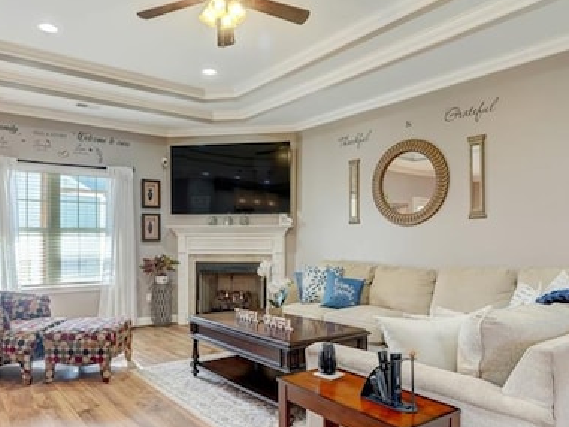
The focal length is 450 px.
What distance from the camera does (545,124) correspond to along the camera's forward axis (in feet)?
12.2

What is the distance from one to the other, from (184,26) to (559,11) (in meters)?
2.59

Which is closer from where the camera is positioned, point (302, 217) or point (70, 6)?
point (70, 6)

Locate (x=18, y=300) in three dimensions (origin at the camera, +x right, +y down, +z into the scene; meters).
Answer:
(-2.51, 0.82, 4.10)

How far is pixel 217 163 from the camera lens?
5.96 meters

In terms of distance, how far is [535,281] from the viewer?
343 cm

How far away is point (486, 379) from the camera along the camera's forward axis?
1.61 meters

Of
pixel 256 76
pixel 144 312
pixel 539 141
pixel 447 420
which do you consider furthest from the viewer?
pixel 144 312

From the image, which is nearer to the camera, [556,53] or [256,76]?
[556,53]

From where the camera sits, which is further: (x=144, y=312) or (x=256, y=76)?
(x=144, y=312)

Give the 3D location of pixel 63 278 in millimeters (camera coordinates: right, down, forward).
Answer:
(-2675, 788, 5309)

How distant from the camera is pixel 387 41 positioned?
146 inches

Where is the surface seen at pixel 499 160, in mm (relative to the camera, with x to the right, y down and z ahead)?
(1810, -440, 3998)

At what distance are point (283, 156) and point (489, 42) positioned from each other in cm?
284

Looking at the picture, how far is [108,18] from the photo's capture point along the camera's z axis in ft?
11.1

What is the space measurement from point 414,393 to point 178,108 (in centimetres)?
456

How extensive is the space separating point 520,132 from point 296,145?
2.78 meters

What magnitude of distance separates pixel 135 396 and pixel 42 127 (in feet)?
11.5

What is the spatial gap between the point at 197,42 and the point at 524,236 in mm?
3108

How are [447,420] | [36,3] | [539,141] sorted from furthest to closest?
[539,141] → [36,3] → [447,420]

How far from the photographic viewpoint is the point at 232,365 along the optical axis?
3764mm

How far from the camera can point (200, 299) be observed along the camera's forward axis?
6040 mm

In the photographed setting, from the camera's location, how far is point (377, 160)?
16.4ft
